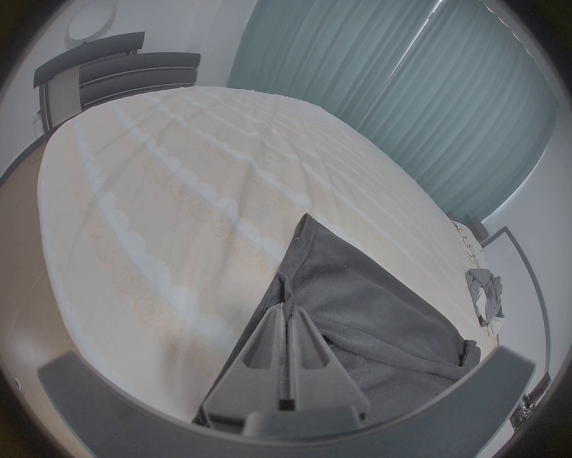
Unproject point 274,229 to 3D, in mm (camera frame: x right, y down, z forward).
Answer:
(-10, 0, 143)

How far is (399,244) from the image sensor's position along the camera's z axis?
0.230m

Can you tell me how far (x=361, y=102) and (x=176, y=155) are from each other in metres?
1.585

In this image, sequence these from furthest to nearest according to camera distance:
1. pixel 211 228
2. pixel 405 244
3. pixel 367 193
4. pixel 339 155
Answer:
pixel 339 155 → pixel 367 193 → pixel 405 244 → pixel 211 228

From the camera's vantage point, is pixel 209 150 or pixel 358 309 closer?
pixel 358 309

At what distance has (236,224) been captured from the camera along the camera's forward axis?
0.128 meters

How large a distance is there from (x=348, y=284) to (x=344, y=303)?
0.76 inches

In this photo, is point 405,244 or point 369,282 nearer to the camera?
point 369,282

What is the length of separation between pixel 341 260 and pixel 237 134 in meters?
0.238

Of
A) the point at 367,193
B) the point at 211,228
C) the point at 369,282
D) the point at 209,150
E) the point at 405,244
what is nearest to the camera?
the point at 211,228

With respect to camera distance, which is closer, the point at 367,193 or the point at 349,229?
the point at 349,229

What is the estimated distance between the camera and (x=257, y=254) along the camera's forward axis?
0.121 meters

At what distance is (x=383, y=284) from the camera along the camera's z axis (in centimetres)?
14.4

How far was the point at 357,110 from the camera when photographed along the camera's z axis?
3.601ft

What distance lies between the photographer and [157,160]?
0.428 ft

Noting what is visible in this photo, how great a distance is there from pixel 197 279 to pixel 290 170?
178 mm

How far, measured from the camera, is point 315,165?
25.7 cm

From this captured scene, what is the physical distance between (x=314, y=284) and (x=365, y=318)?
58 mm

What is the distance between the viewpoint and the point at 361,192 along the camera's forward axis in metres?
0.275

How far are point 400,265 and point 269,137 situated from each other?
302 millimetres

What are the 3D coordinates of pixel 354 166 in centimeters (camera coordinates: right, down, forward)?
(17.3, -15.6, 35.3)

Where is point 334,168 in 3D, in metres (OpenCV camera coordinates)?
(0.097, -0.120, 0.287)

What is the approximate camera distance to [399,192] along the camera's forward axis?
0.425 meters
